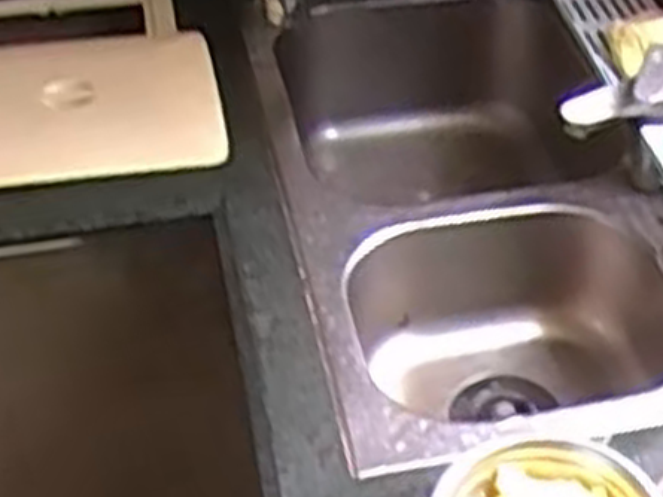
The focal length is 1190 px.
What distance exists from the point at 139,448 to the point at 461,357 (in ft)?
1.415

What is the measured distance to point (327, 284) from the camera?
1085 mm

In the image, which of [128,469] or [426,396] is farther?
[128,469]

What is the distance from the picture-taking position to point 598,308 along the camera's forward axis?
1205 mm

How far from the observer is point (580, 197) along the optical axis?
1200 mm

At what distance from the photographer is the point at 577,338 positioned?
1219 mm

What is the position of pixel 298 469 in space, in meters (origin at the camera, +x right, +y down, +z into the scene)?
(-0.025, 0.173, 0.933)

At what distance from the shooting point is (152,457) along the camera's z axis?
4.745 ft

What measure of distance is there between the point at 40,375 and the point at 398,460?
48.2 centimetres

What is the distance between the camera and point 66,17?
1507mm

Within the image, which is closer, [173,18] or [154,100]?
[154,100]

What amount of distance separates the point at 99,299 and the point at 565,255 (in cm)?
46.6

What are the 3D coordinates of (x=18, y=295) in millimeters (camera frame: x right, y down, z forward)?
(-302, 46, 1180)

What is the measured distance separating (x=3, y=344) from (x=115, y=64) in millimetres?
335

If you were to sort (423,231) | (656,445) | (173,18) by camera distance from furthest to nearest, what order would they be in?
(173,18) > (423,231) > (656,445)

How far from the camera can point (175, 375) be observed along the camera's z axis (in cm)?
132.2

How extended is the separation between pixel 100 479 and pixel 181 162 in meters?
0.450

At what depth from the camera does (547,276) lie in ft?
3.921

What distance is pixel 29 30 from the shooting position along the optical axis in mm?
1492

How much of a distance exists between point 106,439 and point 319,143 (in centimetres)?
48.2

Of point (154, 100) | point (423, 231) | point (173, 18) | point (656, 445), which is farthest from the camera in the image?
point (173, 18)

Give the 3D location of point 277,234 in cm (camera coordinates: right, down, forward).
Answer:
(-5.1, -1.4, 114.7)

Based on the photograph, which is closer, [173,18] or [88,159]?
[88,159]
